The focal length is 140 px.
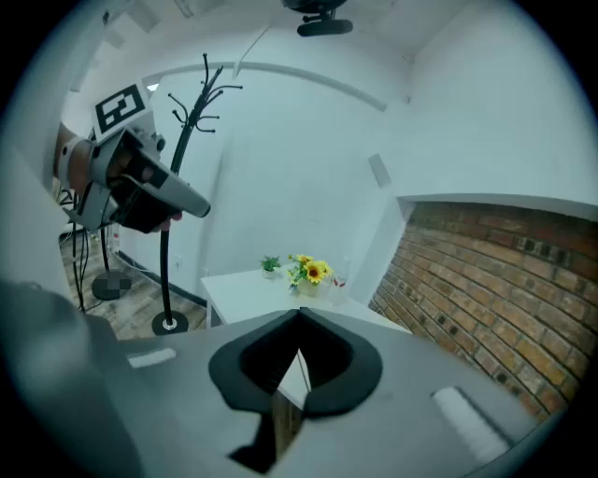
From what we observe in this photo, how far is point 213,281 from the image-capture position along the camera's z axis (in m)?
0.485

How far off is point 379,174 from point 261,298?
1058mm

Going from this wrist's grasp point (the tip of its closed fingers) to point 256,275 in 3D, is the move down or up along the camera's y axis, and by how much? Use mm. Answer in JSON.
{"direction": "down", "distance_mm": 124}

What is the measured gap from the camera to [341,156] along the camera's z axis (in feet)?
2.946

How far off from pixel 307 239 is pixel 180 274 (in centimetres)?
119.2

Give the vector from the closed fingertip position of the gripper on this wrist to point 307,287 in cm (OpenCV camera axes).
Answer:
(5.2, 16.4, 49.9)

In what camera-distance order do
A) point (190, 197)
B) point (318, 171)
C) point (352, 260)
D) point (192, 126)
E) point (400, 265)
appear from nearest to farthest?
point (190, 197)
point (192, 126)
point (400, 265)
point (318, 171)
point (352, 260)

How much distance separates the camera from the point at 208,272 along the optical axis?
41.61 inches

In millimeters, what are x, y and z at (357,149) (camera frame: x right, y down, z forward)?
(436, -649, 887)

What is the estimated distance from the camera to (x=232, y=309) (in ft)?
1.305

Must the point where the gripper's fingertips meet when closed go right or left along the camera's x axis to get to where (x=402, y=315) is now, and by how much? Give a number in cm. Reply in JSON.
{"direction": "right", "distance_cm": 59.2}

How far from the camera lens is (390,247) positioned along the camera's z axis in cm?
87.8

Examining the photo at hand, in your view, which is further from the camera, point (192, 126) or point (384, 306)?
point (384, 306)

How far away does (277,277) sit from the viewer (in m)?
0.692

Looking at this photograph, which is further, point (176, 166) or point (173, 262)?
point (173, 262)

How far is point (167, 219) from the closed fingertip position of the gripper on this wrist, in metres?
0.182

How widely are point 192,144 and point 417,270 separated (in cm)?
177.3

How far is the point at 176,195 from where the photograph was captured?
0.118m

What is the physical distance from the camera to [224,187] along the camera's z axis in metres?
0.929

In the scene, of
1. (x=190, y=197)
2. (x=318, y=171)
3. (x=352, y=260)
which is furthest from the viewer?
(x=352, y=260)

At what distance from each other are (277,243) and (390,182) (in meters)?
0.894

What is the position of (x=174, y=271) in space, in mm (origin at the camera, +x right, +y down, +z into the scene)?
(-1152, 307, 1051)

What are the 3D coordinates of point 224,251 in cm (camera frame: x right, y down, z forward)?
(-56.9, 10.3, 102.5)

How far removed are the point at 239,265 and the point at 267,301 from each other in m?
0.646

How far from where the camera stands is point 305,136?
866 millimetres

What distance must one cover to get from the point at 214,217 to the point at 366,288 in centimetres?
125.2

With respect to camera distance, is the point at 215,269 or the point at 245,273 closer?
the point at 245,273
